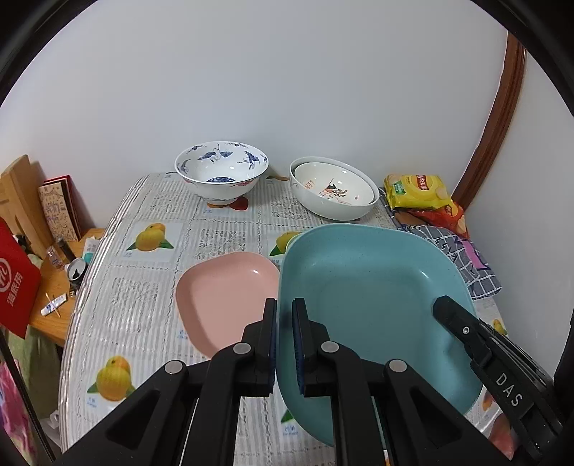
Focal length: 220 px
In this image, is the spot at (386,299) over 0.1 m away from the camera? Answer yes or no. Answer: yes
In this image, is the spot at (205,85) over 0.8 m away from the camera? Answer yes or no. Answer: no
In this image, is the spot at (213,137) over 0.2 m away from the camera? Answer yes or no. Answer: yes
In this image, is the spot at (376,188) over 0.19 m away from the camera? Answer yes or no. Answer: yes
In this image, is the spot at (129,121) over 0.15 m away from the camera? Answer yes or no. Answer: yes
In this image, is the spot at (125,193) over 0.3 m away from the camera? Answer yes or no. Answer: yes
